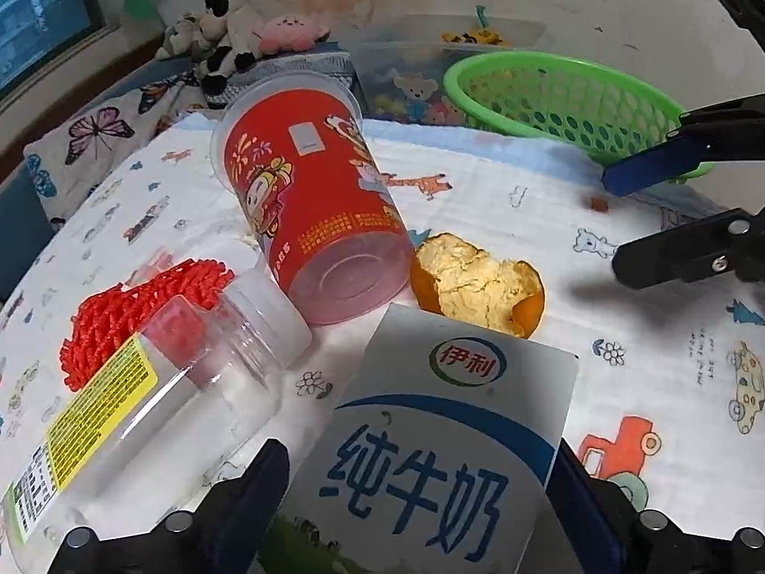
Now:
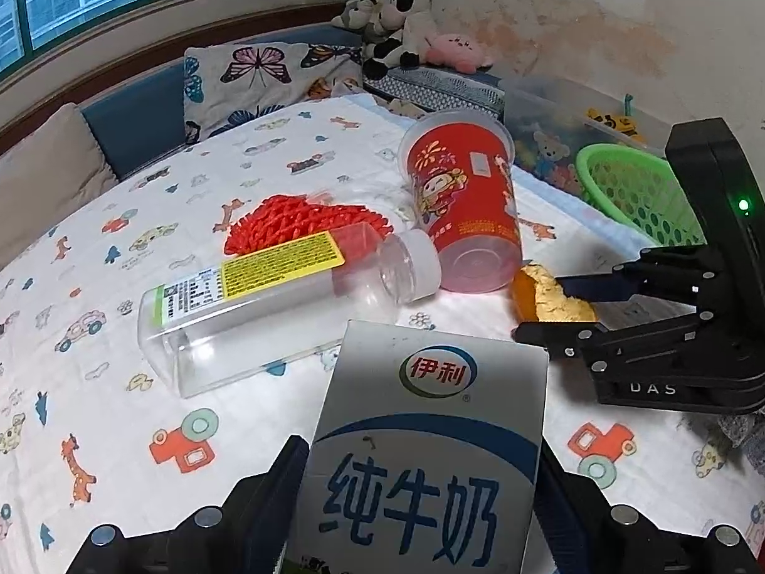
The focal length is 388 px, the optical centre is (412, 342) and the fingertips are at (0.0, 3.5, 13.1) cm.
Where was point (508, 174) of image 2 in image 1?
[353, 134]
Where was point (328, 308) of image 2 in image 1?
[195, 414]
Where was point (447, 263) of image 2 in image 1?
[309, 294]
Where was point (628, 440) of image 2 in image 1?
[647, 434]
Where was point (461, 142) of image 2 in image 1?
[275, 121]
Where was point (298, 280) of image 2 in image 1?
[119, 428]
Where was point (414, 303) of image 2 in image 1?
[295, 363]
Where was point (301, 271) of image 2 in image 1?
[116, 415]
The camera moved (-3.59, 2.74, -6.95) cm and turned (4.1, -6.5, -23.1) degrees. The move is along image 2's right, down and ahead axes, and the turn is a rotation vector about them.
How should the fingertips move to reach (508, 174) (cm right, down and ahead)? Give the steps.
Match in image 1: (353, 134)
Lens distortion: too large to triangulate
Depth ≈ 23.4 cm
Right of the camera ≈ 6.3 cm
Down from the camera ≈ -11.1 cm
Offset = (right, down, depth) − fingertips = (6.3, -11.1, 23.4) − (0.0, 3.5, 13.1) = (6.3, -14.6, 10.3) cm
Would the fingertips close on that exact spot? no
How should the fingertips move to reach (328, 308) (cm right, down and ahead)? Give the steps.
Match in image 1: (195, 414)
Lens distortion: too large to triangulate
Depth ≈ 20.7 cm
Right of the camera = (x − centre x) × depth ÷ focal length = (328 − 412) × 20.7 ÷ 388 = -4.5 cm
Down from the camera = (y − centre y) × depth ÷ focal length = (308 − 342) × 20.7 ÷ 388 = -1.8 cm
Offset = (right, down, depth) − fingertips = (-4.5, -1.8, 20.7) − (0.0, 3.5, 13.1) = (-4.5, -5.3, 7.6) cm
Would the fingertips close on that exact spot? no
